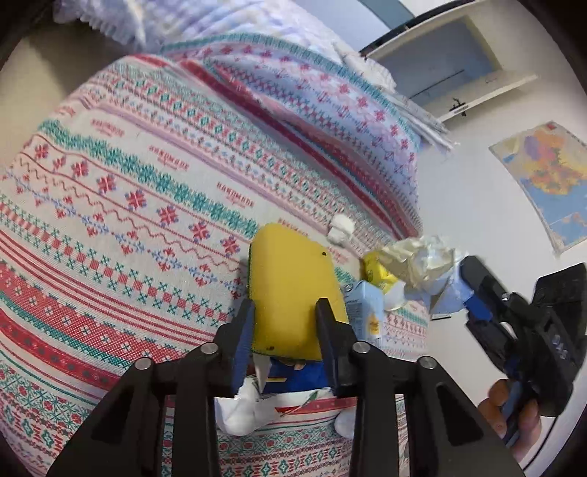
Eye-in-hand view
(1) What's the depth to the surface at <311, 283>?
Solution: About 5.1 in.
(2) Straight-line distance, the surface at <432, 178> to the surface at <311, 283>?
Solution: About 74.7 in.
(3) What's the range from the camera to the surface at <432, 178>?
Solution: About 59.8 in.
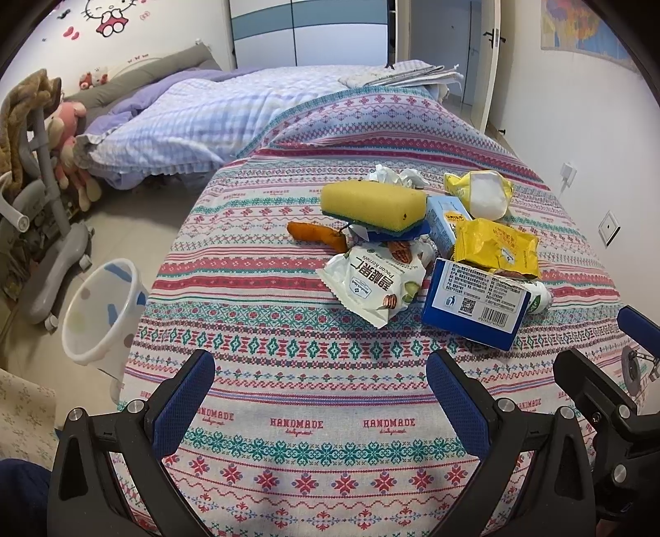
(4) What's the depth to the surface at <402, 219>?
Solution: About 7.6 in.
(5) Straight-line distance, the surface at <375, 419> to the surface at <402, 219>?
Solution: About 6.1 in.
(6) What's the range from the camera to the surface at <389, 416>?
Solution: About 6.8 in.
